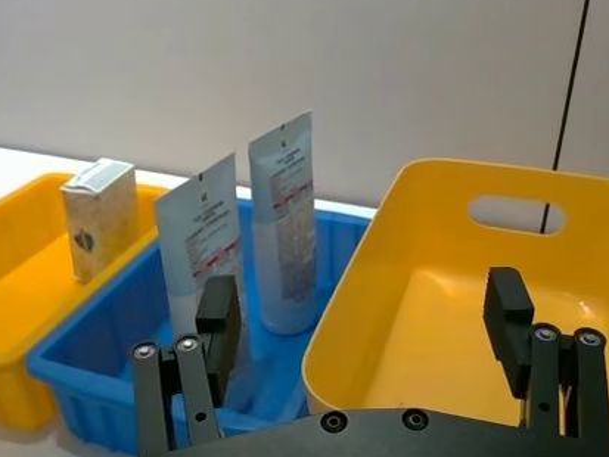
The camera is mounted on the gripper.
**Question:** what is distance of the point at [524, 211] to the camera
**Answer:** 626 mm

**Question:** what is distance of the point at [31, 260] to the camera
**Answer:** 588 mm

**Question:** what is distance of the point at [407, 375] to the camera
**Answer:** 437 mm

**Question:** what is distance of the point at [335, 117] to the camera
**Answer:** 648 mm

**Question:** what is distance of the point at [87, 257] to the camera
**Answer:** 527 mm

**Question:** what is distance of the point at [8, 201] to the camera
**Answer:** 562 mm

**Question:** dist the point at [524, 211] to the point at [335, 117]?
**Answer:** 234 mm

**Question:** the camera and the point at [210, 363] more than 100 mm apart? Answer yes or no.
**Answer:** yes

